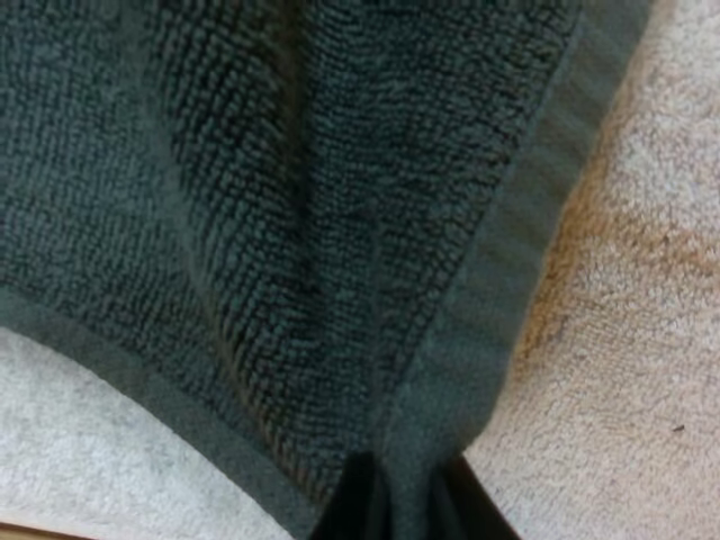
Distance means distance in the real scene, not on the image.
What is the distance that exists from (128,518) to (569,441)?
133 millimetres

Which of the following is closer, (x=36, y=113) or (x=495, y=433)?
(x=36, y=113)

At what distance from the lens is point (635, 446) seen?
0.722 feet

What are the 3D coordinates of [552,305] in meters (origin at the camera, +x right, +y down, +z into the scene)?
(0.049, 0.007, 0.180)

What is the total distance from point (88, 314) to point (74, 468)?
5.6cm

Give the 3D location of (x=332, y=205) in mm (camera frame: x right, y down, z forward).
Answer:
(-8, -16, 147)

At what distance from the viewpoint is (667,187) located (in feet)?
0.568

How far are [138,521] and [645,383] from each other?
0.503 ft

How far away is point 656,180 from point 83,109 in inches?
5.20

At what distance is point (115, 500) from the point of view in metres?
0.192

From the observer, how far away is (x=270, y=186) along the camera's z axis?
0.143 metres

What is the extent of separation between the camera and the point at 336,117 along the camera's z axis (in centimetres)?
14.4

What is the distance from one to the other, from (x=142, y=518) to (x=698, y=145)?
0.178 meters

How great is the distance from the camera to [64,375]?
16.6 centimetres

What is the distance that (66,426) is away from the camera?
0.180 metres

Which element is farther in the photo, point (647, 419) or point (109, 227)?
point (647, 419)

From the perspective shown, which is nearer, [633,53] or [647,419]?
[633,53]

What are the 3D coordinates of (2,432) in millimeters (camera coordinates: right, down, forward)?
(-94, 39, 178)

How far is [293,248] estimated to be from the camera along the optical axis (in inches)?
5.71

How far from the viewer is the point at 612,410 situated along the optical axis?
21.1cm
